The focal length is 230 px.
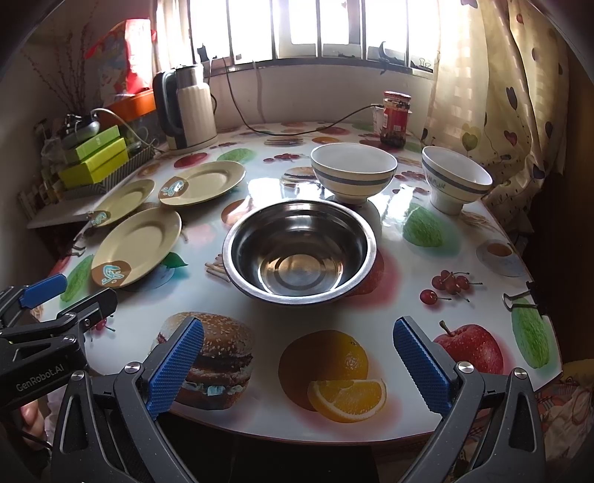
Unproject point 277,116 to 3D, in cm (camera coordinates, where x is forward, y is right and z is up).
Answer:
(65.2, -6.4, 44.5)

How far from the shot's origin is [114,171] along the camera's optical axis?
0.419 m

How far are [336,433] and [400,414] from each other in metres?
0.046

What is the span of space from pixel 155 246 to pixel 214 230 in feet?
0.268

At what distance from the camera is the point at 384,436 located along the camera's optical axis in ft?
0.349

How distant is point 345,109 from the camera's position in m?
0.611

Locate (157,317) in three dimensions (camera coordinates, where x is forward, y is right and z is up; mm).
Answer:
(180, -132, -61)

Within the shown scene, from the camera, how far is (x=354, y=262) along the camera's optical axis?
192mm

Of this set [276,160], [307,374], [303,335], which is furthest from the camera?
[276,160]

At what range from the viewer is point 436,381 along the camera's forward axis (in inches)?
2.46

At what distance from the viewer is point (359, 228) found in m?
0.198

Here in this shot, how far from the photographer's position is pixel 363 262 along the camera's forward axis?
0.172 metres

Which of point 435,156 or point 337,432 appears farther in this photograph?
point 435,156

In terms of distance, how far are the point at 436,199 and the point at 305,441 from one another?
12.61 inches

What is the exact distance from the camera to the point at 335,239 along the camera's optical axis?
0.728ft

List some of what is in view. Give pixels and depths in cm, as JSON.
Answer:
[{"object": "steel bowl", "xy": [300, 253], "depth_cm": 22.9}, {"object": "jar", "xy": [395, 119], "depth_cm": 41.8}]

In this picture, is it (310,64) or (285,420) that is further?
(310,64)

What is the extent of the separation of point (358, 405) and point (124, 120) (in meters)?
0.831
